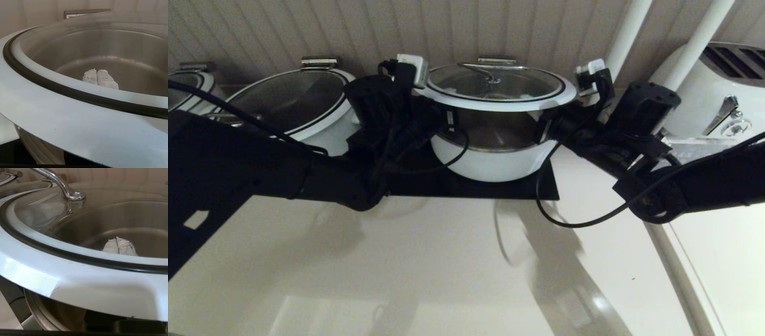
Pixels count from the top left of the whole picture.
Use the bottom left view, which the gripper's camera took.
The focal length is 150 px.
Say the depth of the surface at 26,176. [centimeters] That's 88.2 cm.
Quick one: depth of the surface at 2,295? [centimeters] 35.8 cm from the camera.
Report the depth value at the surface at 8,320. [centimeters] It's about 29.9 cm away.
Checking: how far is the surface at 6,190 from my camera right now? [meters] Around 0.614 m.
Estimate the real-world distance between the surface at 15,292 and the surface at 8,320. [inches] Roughly 2.6 in in a straight line.
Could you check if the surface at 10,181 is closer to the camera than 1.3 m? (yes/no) yes
